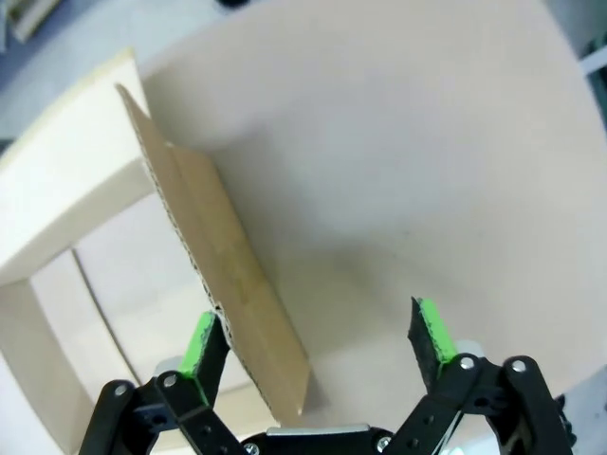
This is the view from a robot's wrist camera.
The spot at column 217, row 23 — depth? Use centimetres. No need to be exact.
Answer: 33 centimetres.
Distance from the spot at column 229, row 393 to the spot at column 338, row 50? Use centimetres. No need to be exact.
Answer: 40 centimetres or so.
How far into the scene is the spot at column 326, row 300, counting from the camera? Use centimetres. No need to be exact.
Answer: Roughly 35 centimetres from the viewpoint.
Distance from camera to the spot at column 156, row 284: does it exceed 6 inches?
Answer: yes
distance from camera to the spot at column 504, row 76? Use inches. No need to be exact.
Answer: 12 inches.
